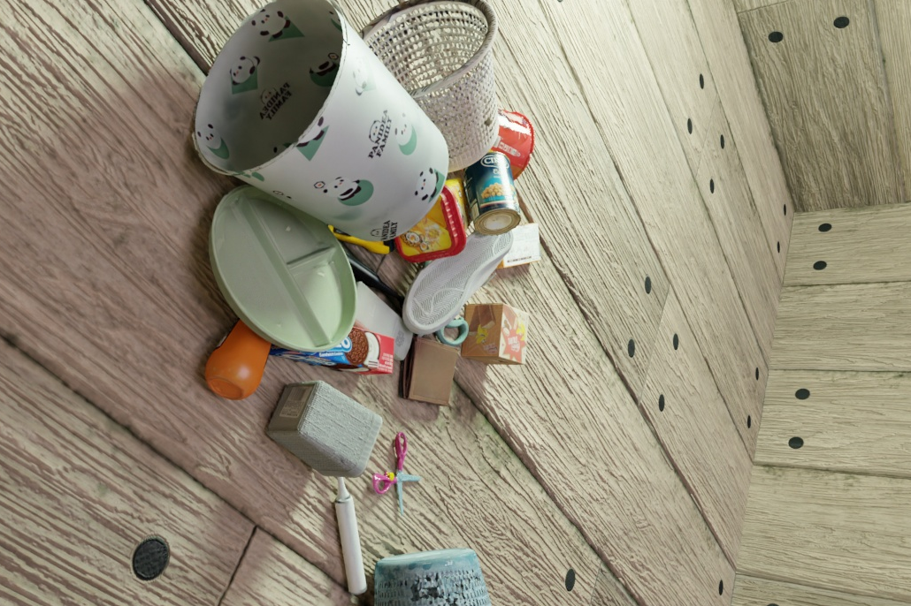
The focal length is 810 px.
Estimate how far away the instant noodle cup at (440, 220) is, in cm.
126.1
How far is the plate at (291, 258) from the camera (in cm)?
100.7
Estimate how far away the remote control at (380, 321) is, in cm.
120.9
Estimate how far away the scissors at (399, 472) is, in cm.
124.6
